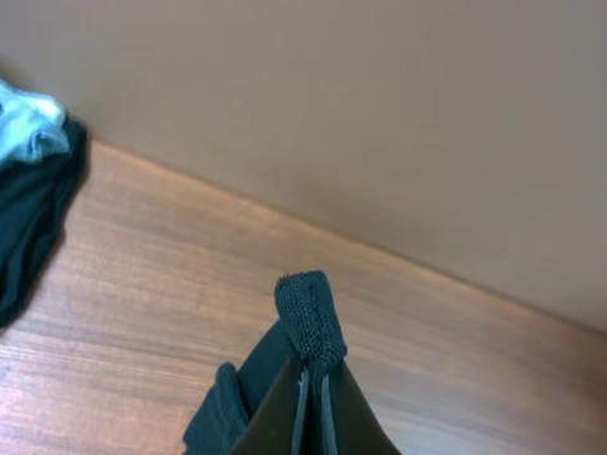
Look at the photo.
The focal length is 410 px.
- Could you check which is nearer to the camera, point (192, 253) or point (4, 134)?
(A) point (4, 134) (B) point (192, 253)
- A
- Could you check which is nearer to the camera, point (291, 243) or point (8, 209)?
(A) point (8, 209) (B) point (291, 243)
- A
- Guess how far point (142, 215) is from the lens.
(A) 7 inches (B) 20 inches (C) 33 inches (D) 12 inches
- B
